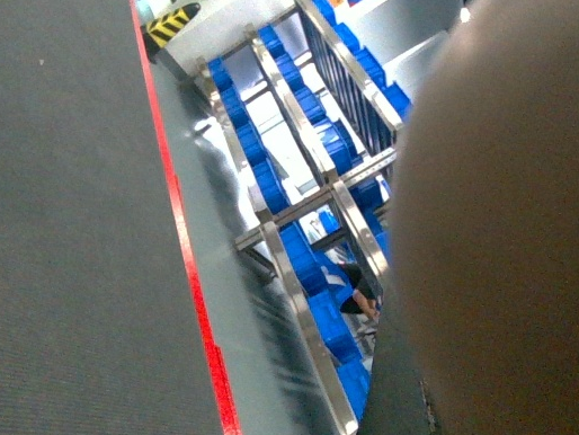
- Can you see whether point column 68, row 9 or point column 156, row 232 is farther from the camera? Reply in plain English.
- Point column 68, row 9, it's more distant.
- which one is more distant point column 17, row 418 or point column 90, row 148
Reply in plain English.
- Point column 90, row 148 is further away.
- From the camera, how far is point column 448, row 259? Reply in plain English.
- The depth is 0.050 m.
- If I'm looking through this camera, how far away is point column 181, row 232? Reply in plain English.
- I'd say 0.575 m.
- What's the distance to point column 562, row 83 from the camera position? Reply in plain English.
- The camera is 0.043 m from point column 562, row 83.
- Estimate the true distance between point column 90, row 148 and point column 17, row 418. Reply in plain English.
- ~0.302 m
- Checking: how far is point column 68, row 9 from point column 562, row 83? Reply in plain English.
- Around 0.711 m.
